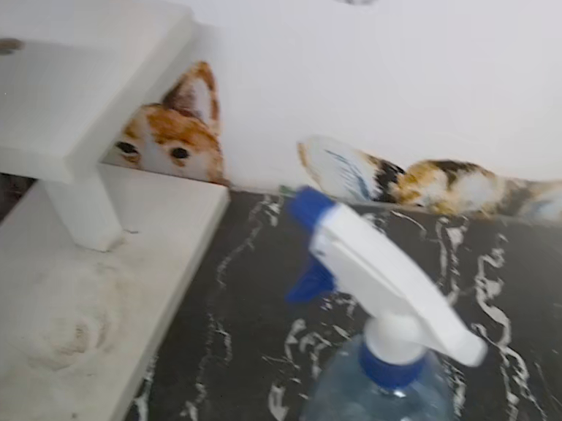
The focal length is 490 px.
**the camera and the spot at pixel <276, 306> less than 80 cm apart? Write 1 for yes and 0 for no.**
1

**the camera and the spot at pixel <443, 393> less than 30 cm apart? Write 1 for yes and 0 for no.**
1

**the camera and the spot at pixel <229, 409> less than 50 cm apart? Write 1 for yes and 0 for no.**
1

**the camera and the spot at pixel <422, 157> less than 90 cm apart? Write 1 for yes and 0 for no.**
1

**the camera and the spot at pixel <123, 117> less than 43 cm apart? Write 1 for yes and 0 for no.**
1

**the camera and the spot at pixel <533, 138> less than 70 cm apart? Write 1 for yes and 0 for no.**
1

